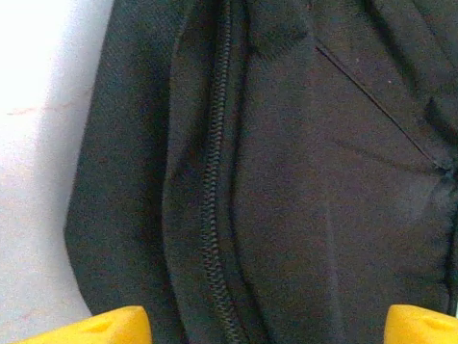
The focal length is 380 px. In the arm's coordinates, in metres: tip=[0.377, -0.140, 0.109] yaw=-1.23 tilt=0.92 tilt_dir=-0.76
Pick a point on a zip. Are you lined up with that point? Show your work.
Zip: at (238, 343)
Where the gripper would land if lowered vertically: (136, 271)
Gap right in the picture ≈ 0.011 m
Gap up in the picture ≈ -0.018 m
Picture right, in the arm's axes = (cos(yaw), sin(yaw)) = (cos(-1.23), sin(-1.23)) = (0.334, -0.942)
Picture up, in the arm's axes = (-sin(yaw), cos(yaw)) = (0.942, 0.334)
Move = gap right × picture right + gap up × picture up = 0.011 × (0.334, -0.942) + (-0.018) × (0.942, 0.334) = (-0.013, -0.016) m
Goal = tip + move = (0.377, -0.140) + (-0.013, -0.016) = (0.364, -0.156) m
Length of the move = √((-0.013)² + (-0.016)²) = 0.021 m
Lined up (within 0.02 m)? 0.021 ≥ 0.02, so no
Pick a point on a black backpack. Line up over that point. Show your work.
Black backpack: at (300, 110)
Where the gripper would land if lowered vertically: (136, 271)
Gap right in the picture ≈ 0.043 m
Gap up in the picture ≈ 0.056 m
Picture right, in the arm's axes = (cos(yaw), sin(yaw)) = (cos(-1.23), sin(-1.23)) = (0.334, -0.942)
Picture up, in the arm's axes = (-sin(yaw), cos(yaw)) = (0.942, 0.334)
Move = gap right × picture right + gap up × picture up = 0.043 × (0.334, -0.942) + 0.056 × (0.942, 0.334) = (0.067, -0.022) m
Goal = tip + move = (0.377, -0.140) + (0.067, -0.022) = (0.444, -0.162) m
Length of the move = √(0.067² + (-0.022)²) = 0.071 m
Lined up to begin with (within 0.02 m)? 0.071 ≥ 0.02, so no
